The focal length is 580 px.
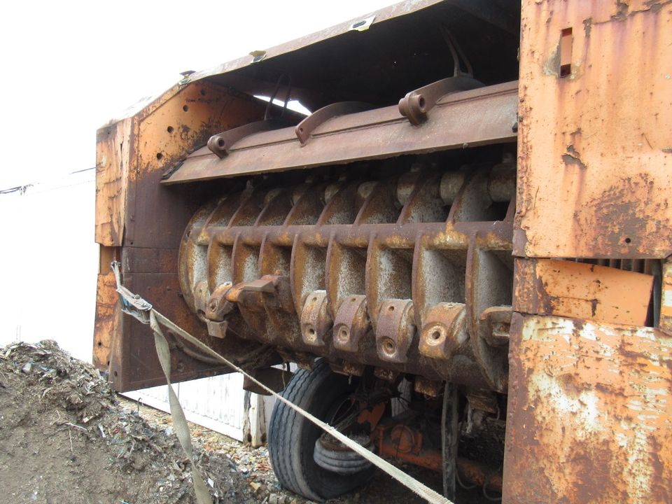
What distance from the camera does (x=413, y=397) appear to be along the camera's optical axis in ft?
12.0

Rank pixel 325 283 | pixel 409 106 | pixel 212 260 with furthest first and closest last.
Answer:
pixel 212 260
pixel 325 283
pixel 409 106

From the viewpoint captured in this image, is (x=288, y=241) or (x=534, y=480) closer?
(x=534, y=480)

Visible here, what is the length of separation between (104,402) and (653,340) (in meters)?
3.22

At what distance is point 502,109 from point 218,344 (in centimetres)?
216

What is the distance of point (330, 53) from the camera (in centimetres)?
290

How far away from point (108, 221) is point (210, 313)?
2.84 feet

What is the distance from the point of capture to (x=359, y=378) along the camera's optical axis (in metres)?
3.72

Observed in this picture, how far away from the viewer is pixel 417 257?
6.31 ft

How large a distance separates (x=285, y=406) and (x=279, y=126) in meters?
1.77

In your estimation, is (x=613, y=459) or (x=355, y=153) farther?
(x=355, y=153)

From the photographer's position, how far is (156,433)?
3678 millimetres

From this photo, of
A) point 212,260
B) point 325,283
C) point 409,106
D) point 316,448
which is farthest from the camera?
point 316,448

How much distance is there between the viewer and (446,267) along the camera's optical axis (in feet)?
6.54

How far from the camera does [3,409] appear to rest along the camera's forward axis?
327cm

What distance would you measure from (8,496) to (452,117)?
267 cm

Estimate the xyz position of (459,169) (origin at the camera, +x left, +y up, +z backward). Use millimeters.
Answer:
(-458, 307, -2146)

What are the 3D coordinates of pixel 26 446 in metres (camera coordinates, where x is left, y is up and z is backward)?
(1.64, -1.03, -3.06)

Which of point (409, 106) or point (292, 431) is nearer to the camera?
point (409, 106)

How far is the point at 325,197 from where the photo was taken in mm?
2646

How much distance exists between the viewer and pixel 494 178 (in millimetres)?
1968

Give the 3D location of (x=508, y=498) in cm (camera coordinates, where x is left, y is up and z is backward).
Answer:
(-38, -55, -129)

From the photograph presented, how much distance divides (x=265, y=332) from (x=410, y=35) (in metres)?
1.53
